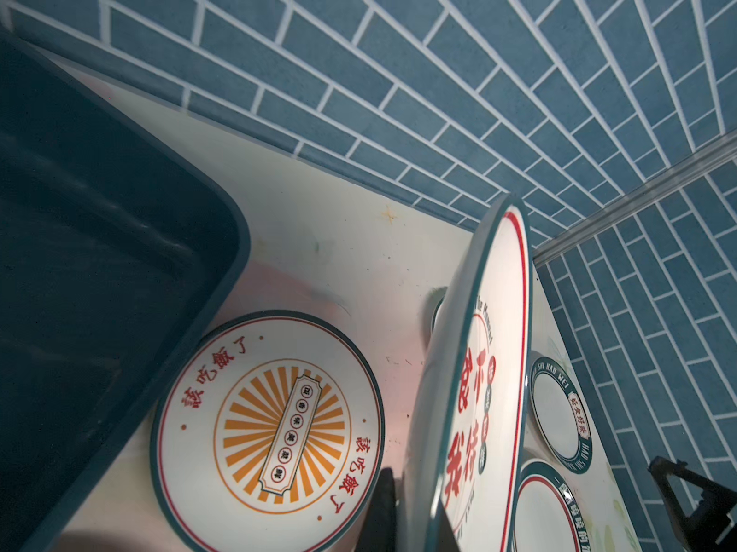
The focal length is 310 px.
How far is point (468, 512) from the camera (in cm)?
16.4
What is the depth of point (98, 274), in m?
0.214
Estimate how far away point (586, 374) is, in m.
0.726
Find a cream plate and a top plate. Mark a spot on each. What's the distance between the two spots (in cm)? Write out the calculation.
Cream plate: pixel (268, 439), depth ≈ 24.7 cm
Top plate: pixel (449, 432), depth ≈ 7.0 cm
Difference in the image plane ≈ 13.9 cm
Depth difference = 24.7 − 7.0 = 17.7 cm
Distance = √(difference in the image plane² + depth difference²) = √(13.9² + 17.7²) = 22.5 cm
